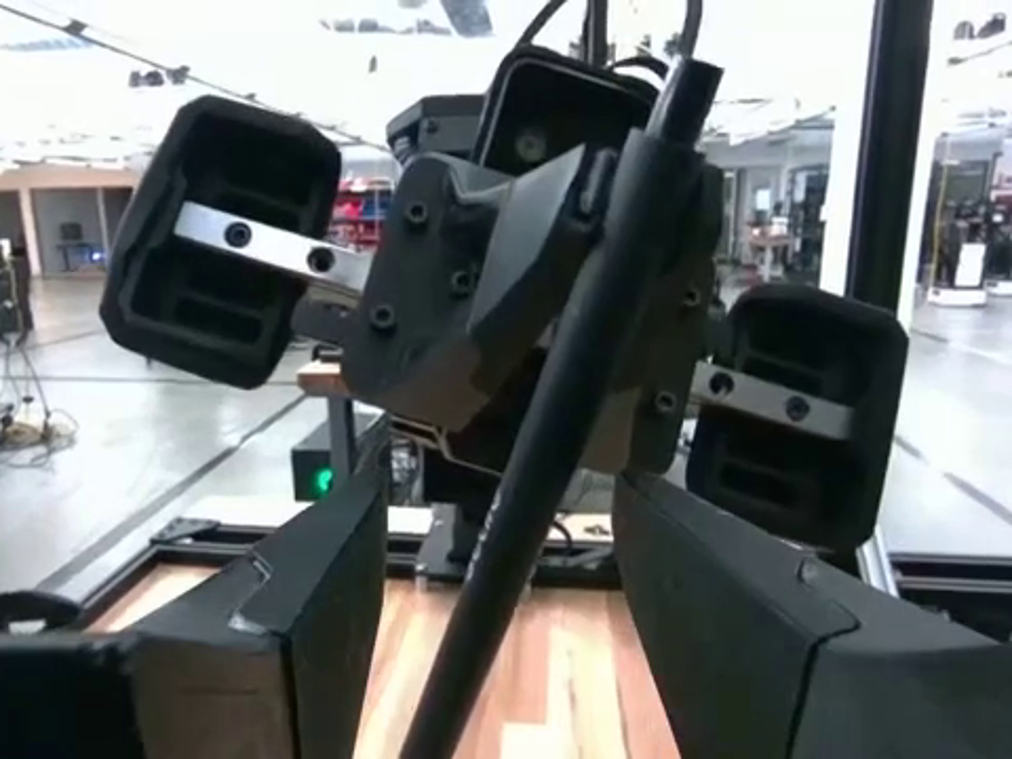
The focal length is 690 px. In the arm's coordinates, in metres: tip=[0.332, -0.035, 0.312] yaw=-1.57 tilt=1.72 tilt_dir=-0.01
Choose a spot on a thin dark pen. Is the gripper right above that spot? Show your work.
Thin dark pen: pixel (563, 361)
Where the gripper would land: (514, 504)
Error right in the picture ~ 0.007 m
Error up in the picture ~ -0.006 m, ignoring height (the point only appears above the landing spot because of the viewpoint)
Picture right, in the arm's axes = (cos(yaw), sin(yaw)) = (cos(-1.57), sin(-1.57)) = (0.001, -1.000)
Picture up, in the arm's axes = (-sin(yaw), cos(yaw)) = (1.000, 0.001)
Move = error right * picture right + error up * picture up = 0.007 * (0.001, -1.000) + (-0.006) * (1.000, 0.001) = (-0.006, -0.007) m
Goal = tip + move = (0.332, -0.035) + (-0.006, -0.007) = (0.326, -0.042) m
Distance to move = sqrt((-0.006)**2 + (-0.007)**2) = 0.009 m
Lined up (within 0.02 m)? 0.009 < 0.02, so yes
